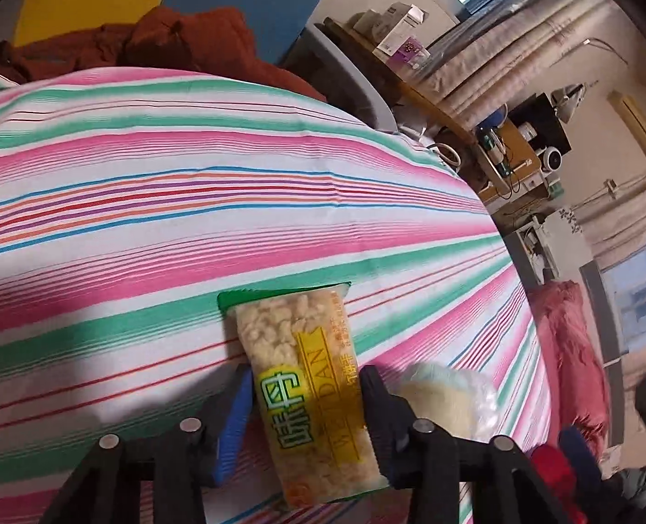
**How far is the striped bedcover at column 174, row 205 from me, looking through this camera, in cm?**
13.2 centimeters.

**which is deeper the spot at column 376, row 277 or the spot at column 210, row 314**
The spot at column 376, row 277.

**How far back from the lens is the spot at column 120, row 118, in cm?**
13.2 centimeters.

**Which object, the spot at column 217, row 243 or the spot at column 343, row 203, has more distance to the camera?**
The spot at column 343, row 203.

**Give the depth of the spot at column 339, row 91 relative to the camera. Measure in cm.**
50.4 centimeters.

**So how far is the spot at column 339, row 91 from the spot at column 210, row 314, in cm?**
54.5 centimeters.

